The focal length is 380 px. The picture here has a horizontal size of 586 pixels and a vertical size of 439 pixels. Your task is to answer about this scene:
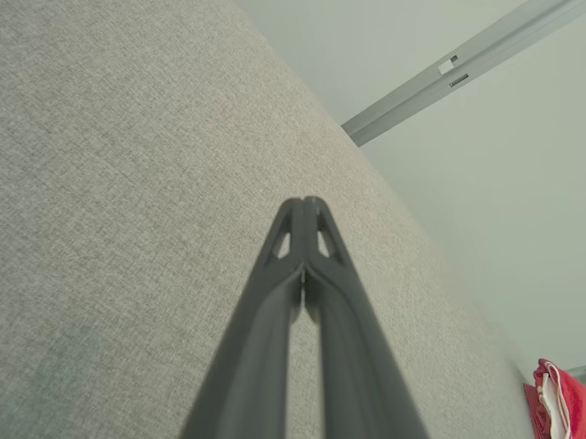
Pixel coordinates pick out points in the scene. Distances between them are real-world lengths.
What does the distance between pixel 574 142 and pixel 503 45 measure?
25.5 cm

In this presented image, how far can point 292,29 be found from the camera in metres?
0.66

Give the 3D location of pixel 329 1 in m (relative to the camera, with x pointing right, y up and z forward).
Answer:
(0.064, 0.377, 0.620)

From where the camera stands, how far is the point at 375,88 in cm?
70.5

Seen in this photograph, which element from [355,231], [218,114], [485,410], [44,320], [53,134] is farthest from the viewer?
[485,410]

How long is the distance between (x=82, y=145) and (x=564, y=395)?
0.61 metres

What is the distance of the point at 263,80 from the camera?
1.079ft

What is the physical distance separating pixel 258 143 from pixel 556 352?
1.23 meters

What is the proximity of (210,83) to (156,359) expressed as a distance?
18.6cm

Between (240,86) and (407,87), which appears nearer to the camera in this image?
(240,86)

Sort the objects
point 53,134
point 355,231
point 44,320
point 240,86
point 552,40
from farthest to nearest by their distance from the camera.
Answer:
1. point 552,40
2. point 355,231
3. point 240,86
4. point 53,134
5. point 44,320

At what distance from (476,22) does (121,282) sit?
67.7cm

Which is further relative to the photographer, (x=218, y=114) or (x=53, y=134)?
(x=218, y=114)

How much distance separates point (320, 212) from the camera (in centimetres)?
9.6

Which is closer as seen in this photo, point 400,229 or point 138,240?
point 138,240

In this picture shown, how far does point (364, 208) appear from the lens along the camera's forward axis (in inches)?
14.40

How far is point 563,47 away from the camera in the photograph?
59.2 cm

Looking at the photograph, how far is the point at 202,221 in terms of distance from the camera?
0.21m

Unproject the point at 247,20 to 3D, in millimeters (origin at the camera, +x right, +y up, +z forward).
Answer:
(-46, 204, 369)

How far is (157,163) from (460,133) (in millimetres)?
688

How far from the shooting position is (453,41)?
62.4 cm

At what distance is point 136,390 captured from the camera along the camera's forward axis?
153 millimetres

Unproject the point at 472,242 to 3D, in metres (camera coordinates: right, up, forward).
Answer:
(0.432, -0.053, 0.908)
